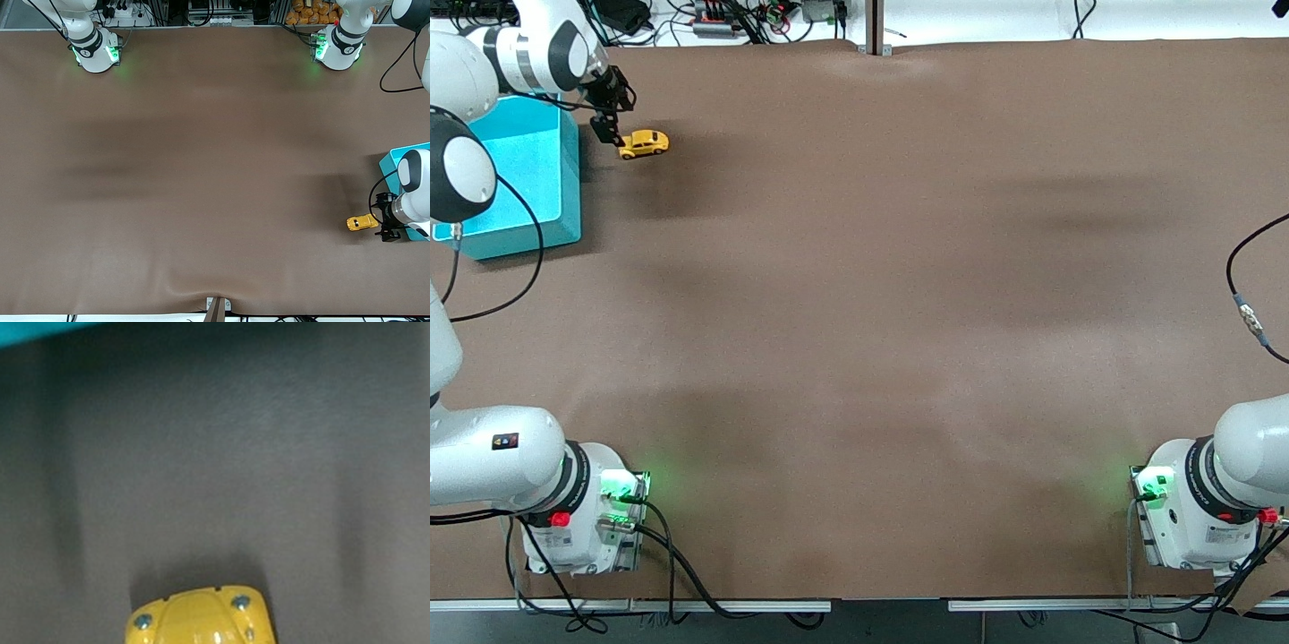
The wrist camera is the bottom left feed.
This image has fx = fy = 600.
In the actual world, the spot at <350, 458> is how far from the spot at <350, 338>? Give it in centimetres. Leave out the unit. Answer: 3.8
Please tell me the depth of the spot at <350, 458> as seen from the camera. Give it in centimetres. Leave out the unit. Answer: 19.2
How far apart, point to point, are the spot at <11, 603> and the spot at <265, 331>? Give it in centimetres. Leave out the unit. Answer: 12.3
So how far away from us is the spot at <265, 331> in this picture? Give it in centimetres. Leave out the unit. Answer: 19.3
